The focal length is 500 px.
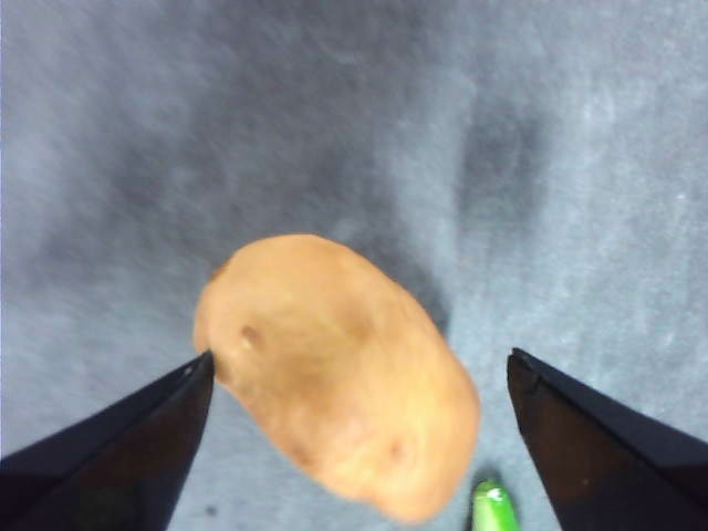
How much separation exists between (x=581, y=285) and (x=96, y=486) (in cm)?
18.4

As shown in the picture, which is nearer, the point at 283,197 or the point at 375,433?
the point at 375,433

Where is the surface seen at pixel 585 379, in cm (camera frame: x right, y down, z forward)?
(9.3, 4.7, 21.0)

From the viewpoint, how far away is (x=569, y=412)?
10.2cm

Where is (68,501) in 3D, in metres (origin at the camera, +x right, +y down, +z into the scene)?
(-0.044, 0.036, 0.076)

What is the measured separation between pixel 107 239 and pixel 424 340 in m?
0.102

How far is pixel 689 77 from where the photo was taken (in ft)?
0.702

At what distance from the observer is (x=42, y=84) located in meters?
0.150

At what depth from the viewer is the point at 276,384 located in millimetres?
126

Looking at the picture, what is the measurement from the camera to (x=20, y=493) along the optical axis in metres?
0.066

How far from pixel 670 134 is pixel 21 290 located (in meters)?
0.248

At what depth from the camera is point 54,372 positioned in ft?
0.512

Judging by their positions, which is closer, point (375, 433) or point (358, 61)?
point (375, 433)

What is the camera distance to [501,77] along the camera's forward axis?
190 mm

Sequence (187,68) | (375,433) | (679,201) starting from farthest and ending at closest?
(679,201) > (187,68) > (375,433)

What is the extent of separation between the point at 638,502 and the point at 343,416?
6.6 centimetres

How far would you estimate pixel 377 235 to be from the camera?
18.1 centimetres

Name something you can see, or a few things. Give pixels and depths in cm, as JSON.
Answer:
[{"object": "skin", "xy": [337, 376], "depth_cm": 12.5}]
